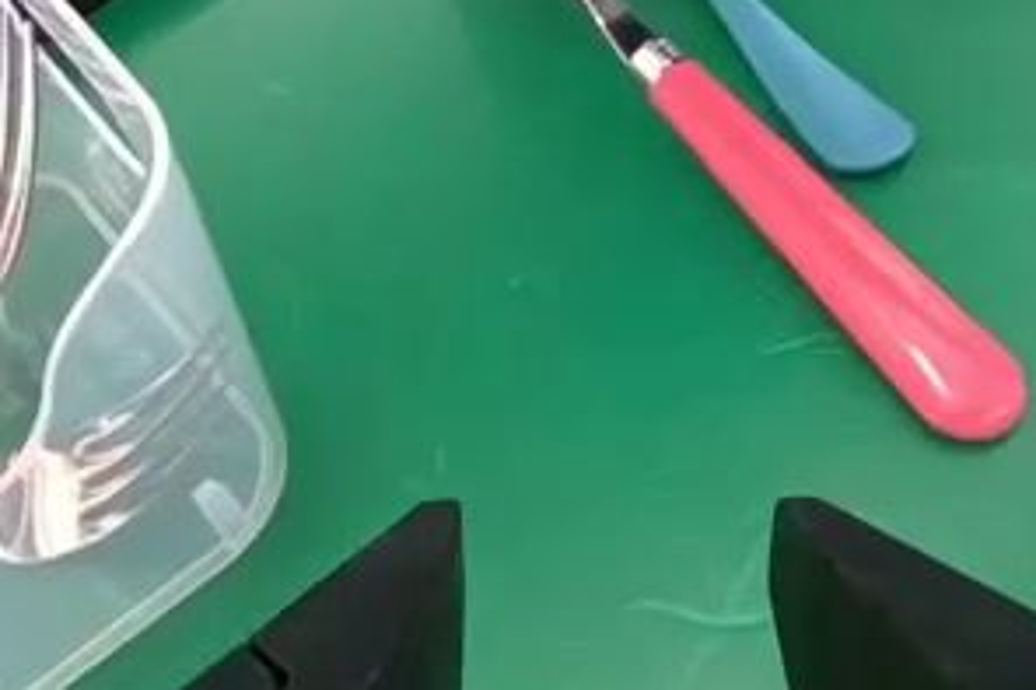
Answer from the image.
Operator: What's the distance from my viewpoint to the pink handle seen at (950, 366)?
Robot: About 19.5cm from the camera.
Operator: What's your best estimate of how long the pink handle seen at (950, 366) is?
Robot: Maybe 9.7cm.
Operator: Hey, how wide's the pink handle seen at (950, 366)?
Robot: 1.6cm
